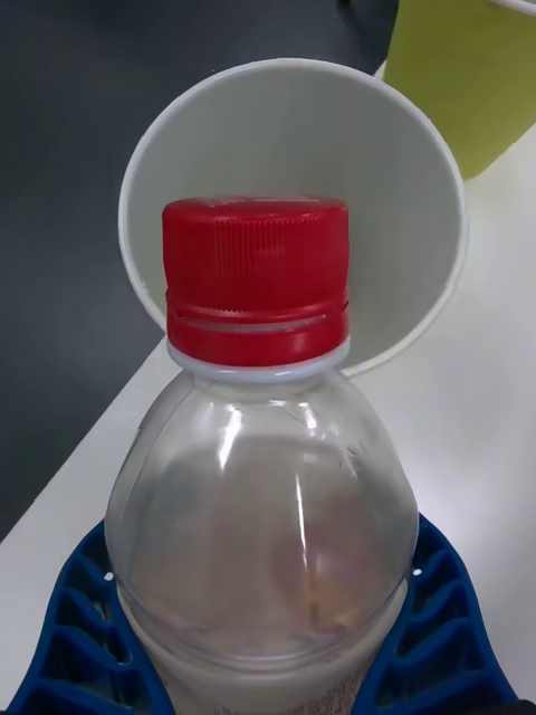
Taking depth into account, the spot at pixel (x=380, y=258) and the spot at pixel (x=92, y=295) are 1110 mm apart.
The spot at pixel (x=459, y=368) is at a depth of 478 mm.
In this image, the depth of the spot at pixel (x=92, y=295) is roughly 1285 mm.
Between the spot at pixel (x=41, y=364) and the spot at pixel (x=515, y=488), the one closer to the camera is the spot at pixel (x=515, y=488).
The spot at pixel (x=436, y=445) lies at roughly 464 mm from the camera.
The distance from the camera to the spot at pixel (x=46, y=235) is 1330 mm.
